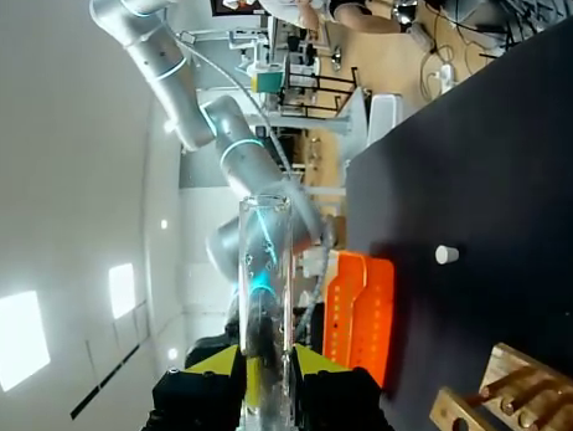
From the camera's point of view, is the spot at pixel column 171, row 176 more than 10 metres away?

no

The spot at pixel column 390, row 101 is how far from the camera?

approx. 1.40 metres

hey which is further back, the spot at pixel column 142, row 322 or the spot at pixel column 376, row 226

the spot at pixel column 142, row 322

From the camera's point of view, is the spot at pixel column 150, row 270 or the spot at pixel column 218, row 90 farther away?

the spot at pixel column 218, row 90

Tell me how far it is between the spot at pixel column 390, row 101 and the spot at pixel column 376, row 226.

approx. 1.22 metres

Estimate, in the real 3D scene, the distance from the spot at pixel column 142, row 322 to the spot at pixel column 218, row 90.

approx. 4.93 metres

